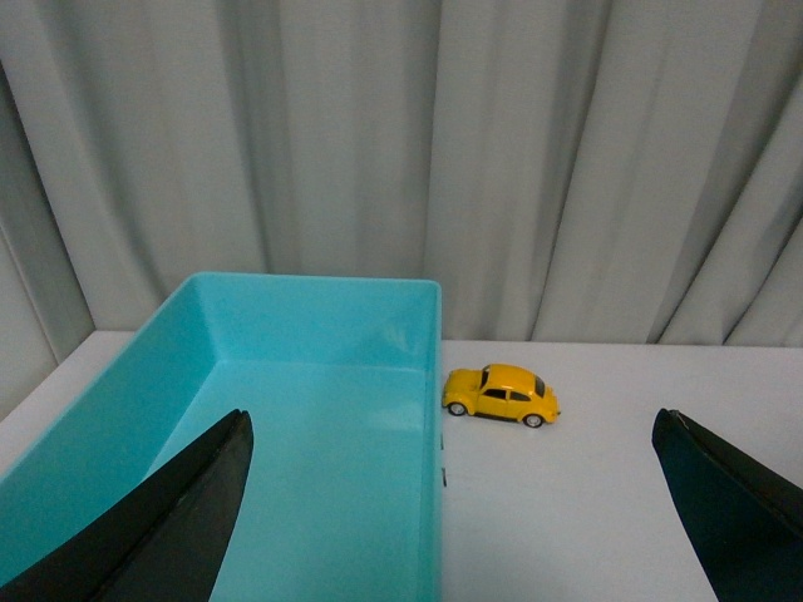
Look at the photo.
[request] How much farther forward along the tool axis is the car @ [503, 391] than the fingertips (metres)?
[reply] 0.269 metres
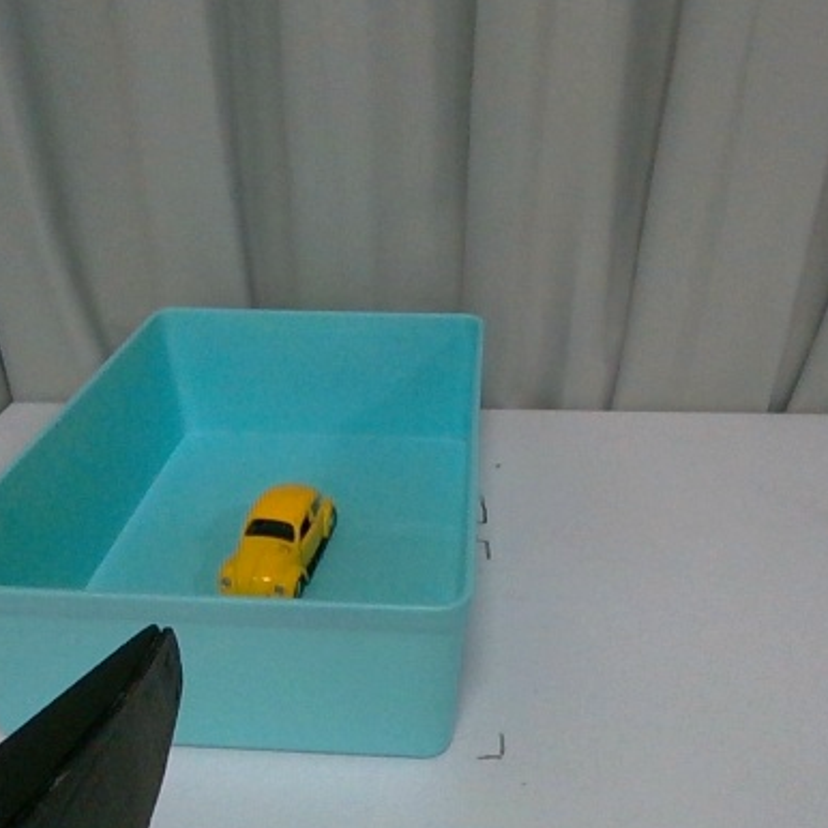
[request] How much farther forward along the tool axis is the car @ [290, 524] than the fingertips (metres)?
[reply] 0.312 metres
